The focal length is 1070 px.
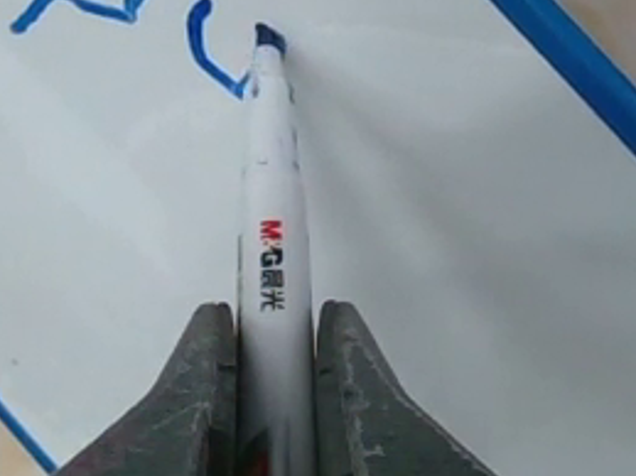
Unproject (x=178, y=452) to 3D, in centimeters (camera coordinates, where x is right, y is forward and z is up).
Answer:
(-1.2, 9.1, -1.8)

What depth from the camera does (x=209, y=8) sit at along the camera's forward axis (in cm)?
18.3

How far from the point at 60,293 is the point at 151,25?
86mm

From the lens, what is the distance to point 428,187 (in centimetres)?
17.3

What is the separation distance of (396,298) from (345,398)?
8.6cm

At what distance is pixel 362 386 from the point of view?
0.107 metres

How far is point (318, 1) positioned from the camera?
16.7 cm

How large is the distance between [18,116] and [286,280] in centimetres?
11.6

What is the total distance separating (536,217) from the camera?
163 mm

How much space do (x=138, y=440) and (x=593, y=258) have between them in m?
0.090

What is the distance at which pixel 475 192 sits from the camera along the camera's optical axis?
168 millimetres

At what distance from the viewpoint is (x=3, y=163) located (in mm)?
244

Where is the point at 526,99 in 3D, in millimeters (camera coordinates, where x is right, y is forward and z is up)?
(30, 154, 20)

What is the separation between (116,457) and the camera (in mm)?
90

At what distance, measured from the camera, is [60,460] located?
11.60 inches

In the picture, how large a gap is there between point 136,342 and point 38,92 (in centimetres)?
6.3

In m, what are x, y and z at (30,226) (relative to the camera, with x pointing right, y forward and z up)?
(-0.068, 0.250, 0.003)
